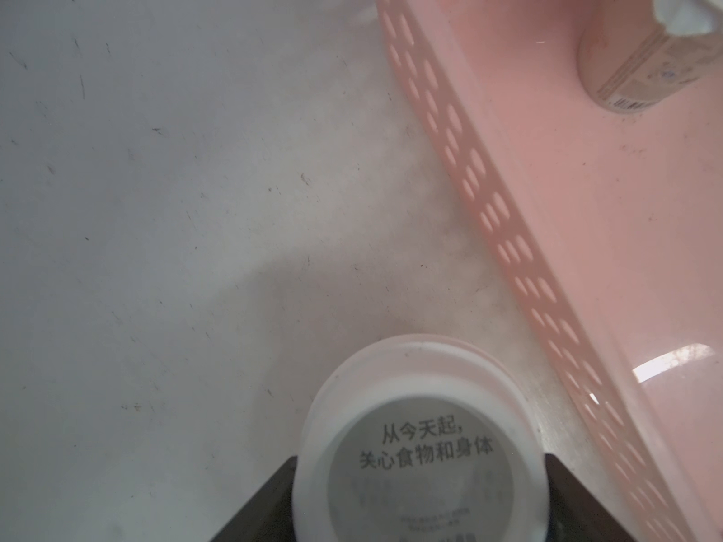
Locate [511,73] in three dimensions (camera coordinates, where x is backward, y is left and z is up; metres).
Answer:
(-0.141, -0.072, 0.088)

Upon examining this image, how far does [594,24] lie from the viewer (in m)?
0.12

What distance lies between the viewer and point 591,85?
0.13 metres

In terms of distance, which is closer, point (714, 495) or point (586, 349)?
point (586, 349)

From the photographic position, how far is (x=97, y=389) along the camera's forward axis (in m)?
0.17

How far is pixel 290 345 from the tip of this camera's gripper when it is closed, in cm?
8.3

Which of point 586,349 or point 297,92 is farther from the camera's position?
point 297,92

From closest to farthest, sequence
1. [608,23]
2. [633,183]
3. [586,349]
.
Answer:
1. [586,349]
2. [608,23]
3. [633,183]

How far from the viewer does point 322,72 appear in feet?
0.52

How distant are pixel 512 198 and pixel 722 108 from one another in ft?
0.49

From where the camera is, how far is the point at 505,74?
5.56 inches

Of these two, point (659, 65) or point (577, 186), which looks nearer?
point (659, 65)

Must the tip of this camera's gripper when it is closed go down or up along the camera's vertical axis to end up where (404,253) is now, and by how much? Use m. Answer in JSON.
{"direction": "up", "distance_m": 0.063}

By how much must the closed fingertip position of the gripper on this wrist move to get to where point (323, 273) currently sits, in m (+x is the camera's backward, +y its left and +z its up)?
(-0.064, 0.030, 0.053)

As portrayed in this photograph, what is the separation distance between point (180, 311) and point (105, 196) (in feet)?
0.22

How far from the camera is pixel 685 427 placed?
0.13 m

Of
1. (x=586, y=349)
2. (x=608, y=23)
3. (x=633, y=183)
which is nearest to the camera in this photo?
(x=586, y=349)

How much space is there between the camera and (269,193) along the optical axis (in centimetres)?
16.0

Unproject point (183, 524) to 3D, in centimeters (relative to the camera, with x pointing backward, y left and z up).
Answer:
(-16.5, 9.1, -12.4)

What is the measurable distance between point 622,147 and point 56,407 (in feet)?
1.01

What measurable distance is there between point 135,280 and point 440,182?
0.530ft

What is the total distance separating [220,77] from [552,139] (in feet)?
0.54

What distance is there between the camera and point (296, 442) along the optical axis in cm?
15.6

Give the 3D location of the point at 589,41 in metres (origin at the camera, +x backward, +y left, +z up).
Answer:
(-0.125, -0.100, 0.094)

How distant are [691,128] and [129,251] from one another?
281 mm

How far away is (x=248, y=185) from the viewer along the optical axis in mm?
162

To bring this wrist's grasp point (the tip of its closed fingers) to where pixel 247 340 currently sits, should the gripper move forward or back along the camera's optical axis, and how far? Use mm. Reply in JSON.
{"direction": "forward", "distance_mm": 69}
